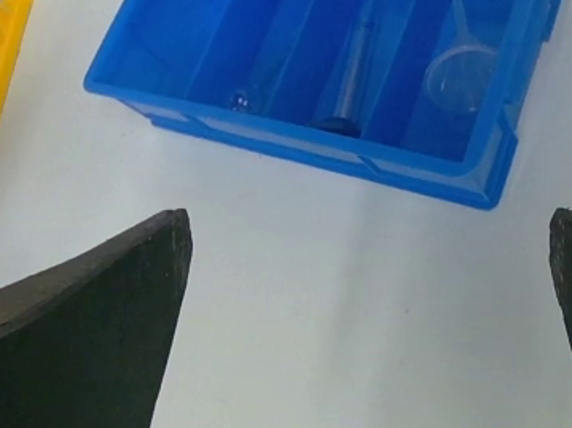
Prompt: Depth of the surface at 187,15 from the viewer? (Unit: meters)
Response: 0.581 meters.

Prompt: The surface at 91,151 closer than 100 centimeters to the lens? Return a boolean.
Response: True

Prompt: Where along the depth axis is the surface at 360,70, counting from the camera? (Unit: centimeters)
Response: 48.2 centimeters.

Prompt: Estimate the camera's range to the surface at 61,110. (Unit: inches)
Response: 26.3 inches.

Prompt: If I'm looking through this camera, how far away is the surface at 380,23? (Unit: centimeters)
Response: 49.2 centimeters.

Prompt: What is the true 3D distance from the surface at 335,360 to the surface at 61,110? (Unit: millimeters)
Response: 407 millimeters.

